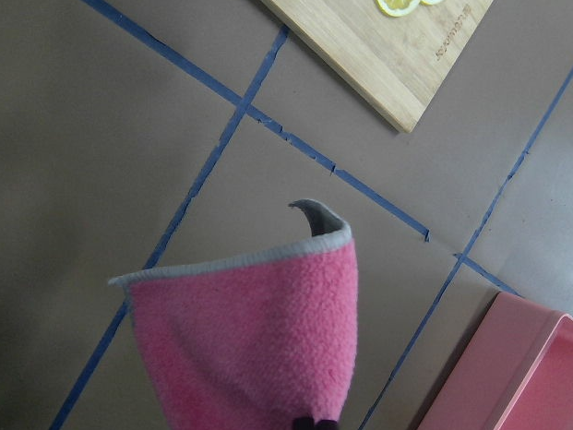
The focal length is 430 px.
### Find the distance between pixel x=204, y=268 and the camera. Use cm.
Approximately 18.2 centimetres.

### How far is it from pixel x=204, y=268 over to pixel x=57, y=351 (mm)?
Approximately 301 millimetres.

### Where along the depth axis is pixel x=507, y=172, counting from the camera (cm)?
Approximately 61.1 centimetres.

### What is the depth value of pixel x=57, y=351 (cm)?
Approximately 40.0 centimetres.

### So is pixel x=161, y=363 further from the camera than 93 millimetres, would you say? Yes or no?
Yes.

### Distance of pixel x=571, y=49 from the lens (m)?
Approximately 0.601 metres.

